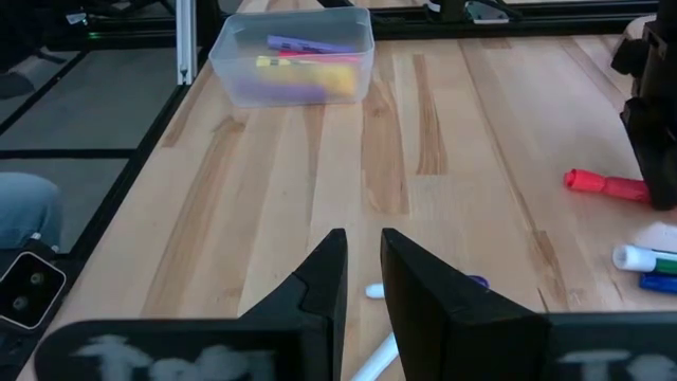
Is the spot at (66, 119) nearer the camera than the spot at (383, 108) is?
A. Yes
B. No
B.
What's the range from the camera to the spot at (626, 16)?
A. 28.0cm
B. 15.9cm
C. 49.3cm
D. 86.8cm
C.
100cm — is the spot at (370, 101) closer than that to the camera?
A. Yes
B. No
A.
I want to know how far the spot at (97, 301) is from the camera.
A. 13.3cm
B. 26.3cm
B.
